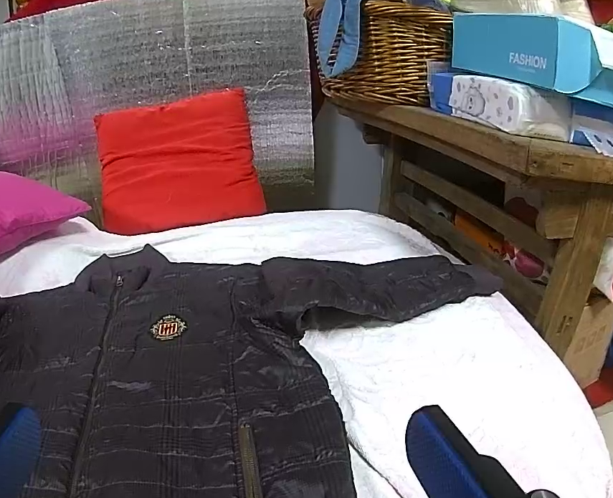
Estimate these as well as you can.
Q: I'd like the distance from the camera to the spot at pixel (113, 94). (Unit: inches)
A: Around 42.0 inches
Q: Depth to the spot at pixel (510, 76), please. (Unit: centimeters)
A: Around 61.0 centimeters
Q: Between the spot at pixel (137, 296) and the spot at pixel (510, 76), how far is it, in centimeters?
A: Around 68.7 centimeters
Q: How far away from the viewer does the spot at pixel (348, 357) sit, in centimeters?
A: Around 55.0 centimeters
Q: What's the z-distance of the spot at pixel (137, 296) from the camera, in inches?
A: Around 25.2 inches
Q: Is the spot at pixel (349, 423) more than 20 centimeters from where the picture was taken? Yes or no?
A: Yes
